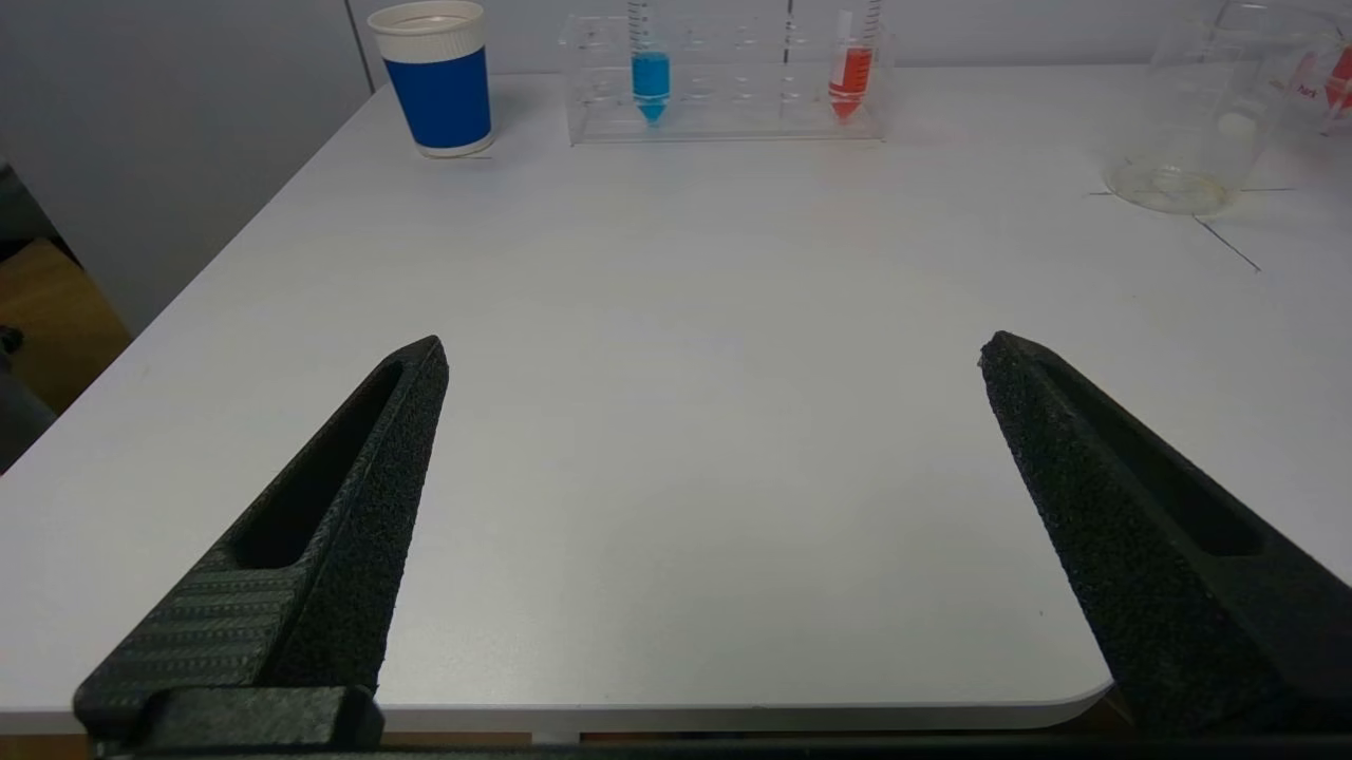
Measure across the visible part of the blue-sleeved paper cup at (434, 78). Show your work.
Physical span ~ 6.3 cm
Endpoints: (393, 82), (486, 75)
Span in the image = sqrt((486 - 393)**2 + (82 - 75)**2) = 93 px
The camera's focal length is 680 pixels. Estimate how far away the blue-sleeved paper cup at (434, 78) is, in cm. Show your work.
Distance from the camera = focal length * physical span / span in the image = 680 * 6.3 / 93 = 46.1 cm
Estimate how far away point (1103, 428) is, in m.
0.092
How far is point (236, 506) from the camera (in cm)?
26.6
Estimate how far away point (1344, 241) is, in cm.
39.0
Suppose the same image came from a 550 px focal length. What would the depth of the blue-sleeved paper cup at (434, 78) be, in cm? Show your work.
Distance from the camera = focal length * physical span / span in the image = 550 * 6.3 / 93 = 37.3 cm
